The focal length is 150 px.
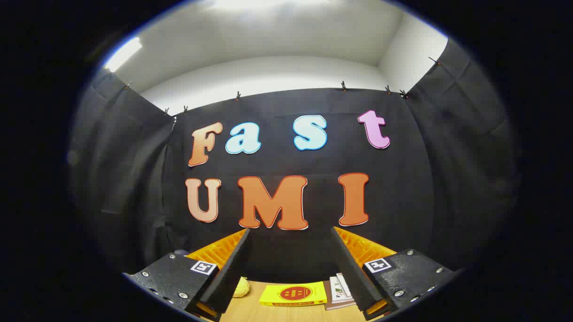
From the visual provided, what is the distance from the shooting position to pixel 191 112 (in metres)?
1.071

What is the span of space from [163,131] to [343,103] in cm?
138.9

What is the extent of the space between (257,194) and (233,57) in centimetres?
240.3

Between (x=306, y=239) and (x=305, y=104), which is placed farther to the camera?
(x=305, y=104)

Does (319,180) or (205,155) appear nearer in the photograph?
(319,180)

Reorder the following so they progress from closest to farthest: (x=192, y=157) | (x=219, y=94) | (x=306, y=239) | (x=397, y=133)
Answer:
(x=306, y=239)
(x=397, y=133)
(x=192, y=157)
(x=219, y=94)

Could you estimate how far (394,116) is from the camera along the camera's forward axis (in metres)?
0.788

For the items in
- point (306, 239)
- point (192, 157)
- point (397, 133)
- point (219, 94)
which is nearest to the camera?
point (306, 239)

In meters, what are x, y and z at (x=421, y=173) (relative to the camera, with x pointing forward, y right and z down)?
(0.626, 0.769, 0.072)

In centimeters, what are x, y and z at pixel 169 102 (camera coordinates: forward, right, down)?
(162.8, -174.1, -102.1)

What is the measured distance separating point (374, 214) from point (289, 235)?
420 millimetres

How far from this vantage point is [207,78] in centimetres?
173.0

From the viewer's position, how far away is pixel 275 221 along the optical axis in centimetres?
66.5

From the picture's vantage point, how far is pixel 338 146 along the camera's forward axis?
76.4 centimetres

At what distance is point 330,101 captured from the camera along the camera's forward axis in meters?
0.895

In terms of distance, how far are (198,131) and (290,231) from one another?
0.944 meters

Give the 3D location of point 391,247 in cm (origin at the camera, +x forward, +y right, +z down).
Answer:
(51.2, 52.6, 49.3)

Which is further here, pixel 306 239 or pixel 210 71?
pixel 210 71

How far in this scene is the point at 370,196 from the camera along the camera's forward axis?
2.107ft

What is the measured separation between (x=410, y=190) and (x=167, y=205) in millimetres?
1499

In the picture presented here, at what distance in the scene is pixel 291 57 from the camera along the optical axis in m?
1.834

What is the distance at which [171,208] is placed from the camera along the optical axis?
768 mm

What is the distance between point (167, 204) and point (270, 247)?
0.770 meters
